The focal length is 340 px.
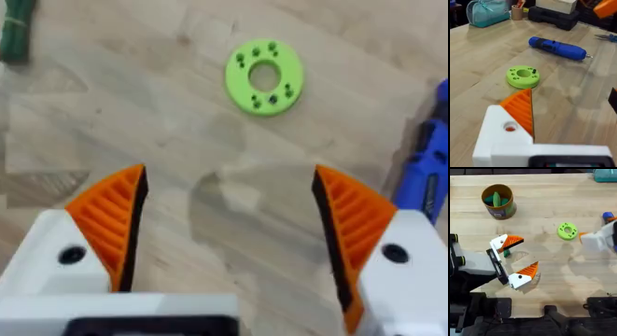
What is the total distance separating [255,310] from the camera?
40.8 centimetres

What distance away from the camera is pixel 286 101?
386 millimetres

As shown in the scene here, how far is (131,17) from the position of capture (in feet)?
1.344

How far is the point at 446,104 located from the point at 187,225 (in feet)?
1.054

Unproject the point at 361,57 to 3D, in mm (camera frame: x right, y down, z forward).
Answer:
(162, -131, 402)

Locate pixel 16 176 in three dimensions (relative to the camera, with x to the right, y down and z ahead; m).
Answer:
(-0.252, 0.011, 0.416)

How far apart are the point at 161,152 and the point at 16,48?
20.9 cm

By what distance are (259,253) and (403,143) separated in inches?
8.45

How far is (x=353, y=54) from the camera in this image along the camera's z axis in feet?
1.321

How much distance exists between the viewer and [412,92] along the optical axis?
401 mm

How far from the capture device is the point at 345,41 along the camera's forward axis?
0.403 m

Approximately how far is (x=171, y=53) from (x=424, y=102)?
305mm

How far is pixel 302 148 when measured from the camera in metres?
0.404

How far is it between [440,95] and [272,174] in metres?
0.208

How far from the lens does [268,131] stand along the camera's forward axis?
15.96 inches

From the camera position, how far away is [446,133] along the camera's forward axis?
366 millimetres

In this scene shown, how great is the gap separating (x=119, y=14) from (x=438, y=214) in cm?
44.9

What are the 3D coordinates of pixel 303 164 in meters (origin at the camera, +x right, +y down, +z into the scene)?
(0.093, -0.005, 0.404)
